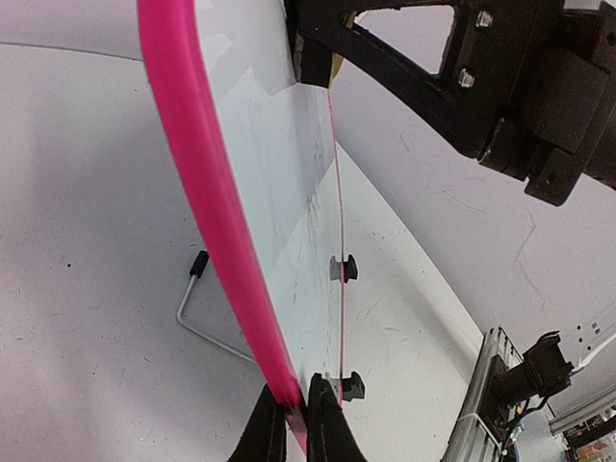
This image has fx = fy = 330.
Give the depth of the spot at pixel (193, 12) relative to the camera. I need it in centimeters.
About 3.5 cm from the camera.
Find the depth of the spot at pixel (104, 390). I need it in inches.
I'd say 6.5 in.
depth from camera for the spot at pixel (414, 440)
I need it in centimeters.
Around 28.9 cm.
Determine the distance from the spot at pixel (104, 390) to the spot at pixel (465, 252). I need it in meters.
That's roughly 0.653 m.
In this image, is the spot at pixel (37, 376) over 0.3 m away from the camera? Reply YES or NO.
NO
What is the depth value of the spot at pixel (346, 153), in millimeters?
It's 758 mm away.
